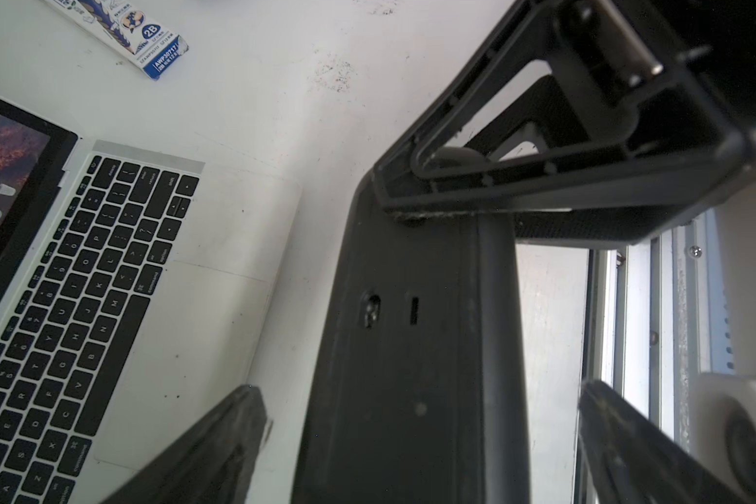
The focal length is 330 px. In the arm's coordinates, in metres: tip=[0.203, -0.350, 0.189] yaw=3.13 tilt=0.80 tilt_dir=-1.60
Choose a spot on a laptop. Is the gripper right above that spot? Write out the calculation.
Laptop: at (124, 247)
Going straight down, the gripper lands at: (421, 355)
Error right in the picture ≈ -0.246 m
Error up in the picture ≈ 0.081 m
Picture right, in the arm's axes = (cos(yaw), sin(yaw)) = (cos(3.13), sin(3.13)) = (-1.000, 0.012)
Picture up, in the arm's axes = (-sin(yaw), cos(yaw)) = (-0.012, -1.000)
Move = error right × picture right + error up × picture up = -0.246 × (-1.000, 0.012) + 0.081 × (-0.012, -1.000) = (0.245, -0.084) m
Target = tip + move = (0.203, -0.350) + (0.245, -0.084) = (0.448, -0.434) m
Distance to move = √(0.245² + (-0.084)²) = 0.259 m
Lined up (within 0.02 m)? 0.259 ≥ 0.02, so no
